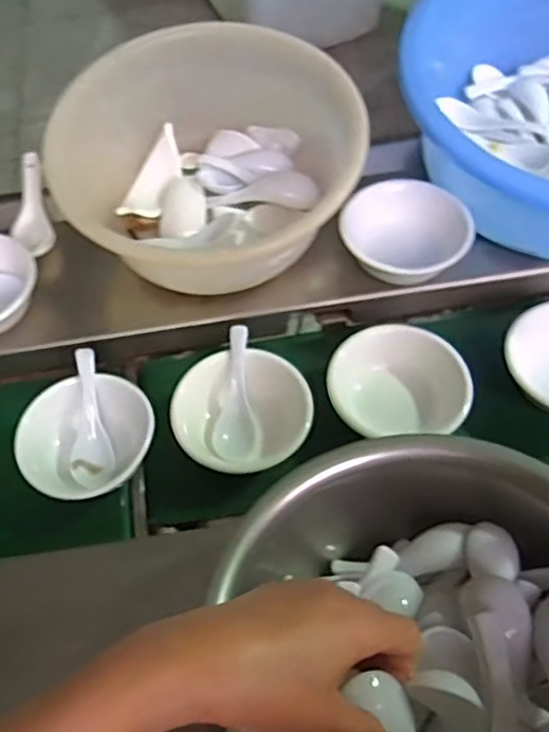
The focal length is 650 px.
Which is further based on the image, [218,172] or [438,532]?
[218,172]

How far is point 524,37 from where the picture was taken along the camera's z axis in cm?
77.0

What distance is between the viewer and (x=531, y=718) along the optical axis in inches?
13.81

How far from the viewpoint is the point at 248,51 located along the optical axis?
611mm

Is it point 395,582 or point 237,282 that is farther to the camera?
point 237,282

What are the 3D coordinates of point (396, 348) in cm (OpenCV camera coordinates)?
(10.4, -1.4, 56.8)

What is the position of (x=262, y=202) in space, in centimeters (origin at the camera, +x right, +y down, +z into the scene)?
(-1.2, -15.7, 64.2)

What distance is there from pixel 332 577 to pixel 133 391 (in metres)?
0.23

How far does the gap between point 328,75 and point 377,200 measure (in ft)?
0.37

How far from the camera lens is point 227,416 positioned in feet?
1.80

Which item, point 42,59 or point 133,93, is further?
point 42,59

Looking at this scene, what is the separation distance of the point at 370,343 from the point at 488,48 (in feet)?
1.45

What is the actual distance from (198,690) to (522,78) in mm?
671

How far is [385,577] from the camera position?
40.6 cm

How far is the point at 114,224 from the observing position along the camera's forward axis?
62.0 centimetres

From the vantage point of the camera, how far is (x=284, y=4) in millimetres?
2083

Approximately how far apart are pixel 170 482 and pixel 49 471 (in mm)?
101

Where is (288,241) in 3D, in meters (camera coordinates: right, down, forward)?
(0.011, -0.101, 0.542)

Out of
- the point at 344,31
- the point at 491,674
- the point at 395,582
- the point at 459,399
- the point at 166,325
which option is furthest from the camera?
the point at 344,31

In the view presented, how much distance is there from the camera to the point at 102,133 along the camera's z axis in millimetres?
622

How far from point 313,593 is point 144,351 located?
378 mm

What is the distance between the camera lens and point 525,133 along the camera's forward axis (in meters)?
0.66

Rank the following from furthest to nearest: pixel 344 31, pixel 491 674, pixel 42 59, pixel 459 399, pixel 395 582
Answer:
pixel 42 59 → pixel 344 31 → pixel 459 399 → pixel 395 582 → pixel 491 674
